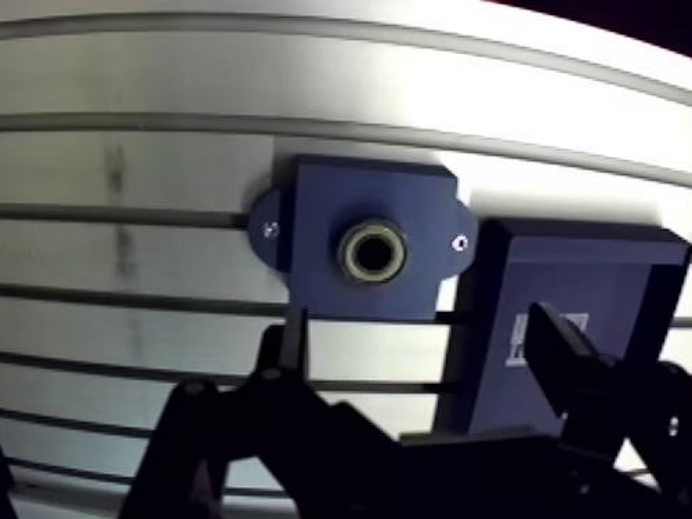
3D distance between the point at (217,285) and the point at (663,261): 9.9 inches
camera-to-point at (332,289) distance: 10.1 inches
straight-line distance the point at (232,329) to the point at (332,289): 2.8 inches
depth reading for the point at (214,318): 11.3 inches
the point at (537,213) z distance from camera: 10.9 inches
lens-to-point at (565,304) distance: 11.6 inches
